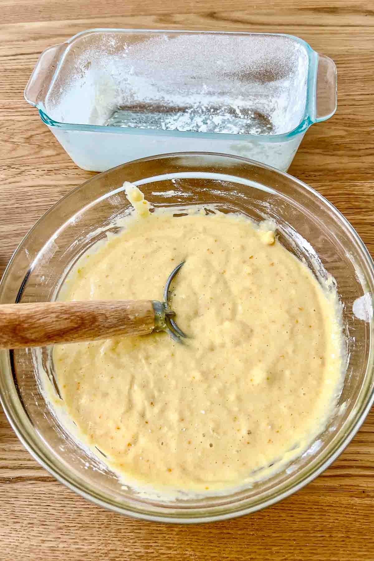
The glass loaf pan measures 4.3 in across.
The longest measurement of the glass loaf pan is around 11.1 in.
The Euclidean distance from the loaf pan handle seen at 325,89 to the glass loaf pan seen at 181,94 measures 5.9 in.
